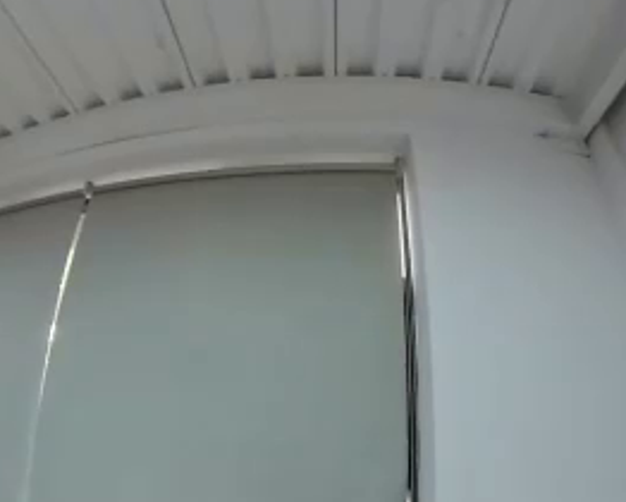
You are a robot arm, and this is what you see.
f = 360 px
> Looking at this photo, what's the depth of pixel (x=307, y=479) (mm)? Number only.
1161
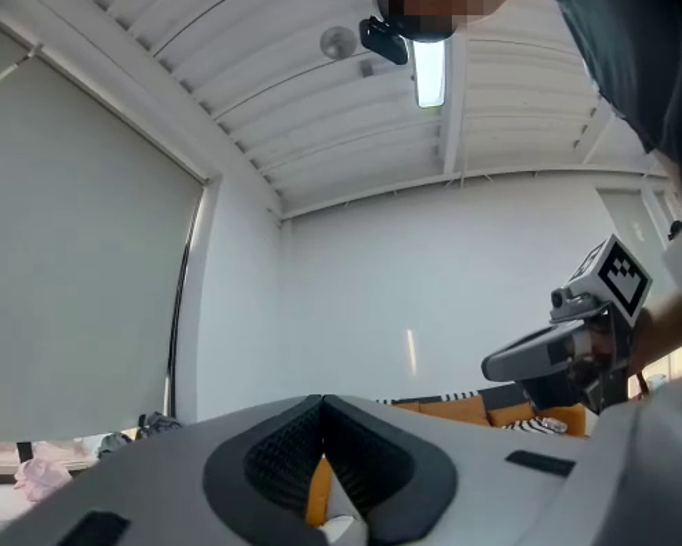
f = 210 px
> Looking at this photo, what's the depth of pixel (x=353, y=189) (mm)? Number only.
2226
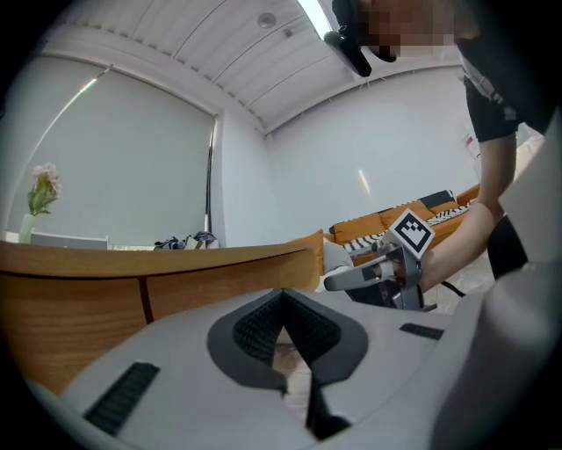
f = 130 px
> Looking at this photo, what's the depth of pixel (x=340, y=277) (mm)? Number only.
191
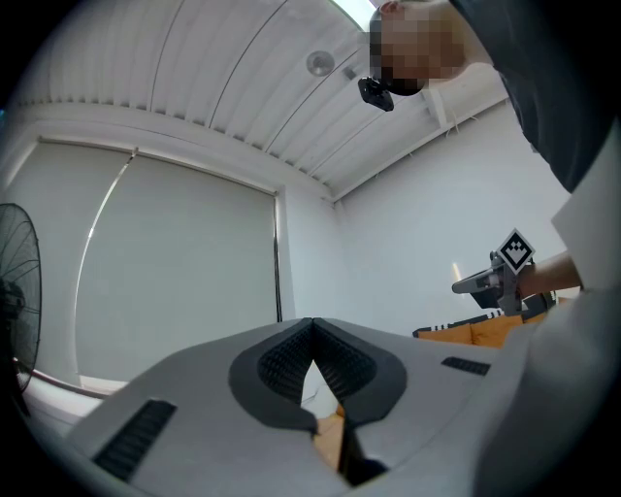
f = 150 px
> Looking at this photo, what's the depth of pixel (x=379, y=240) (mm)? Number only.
1785
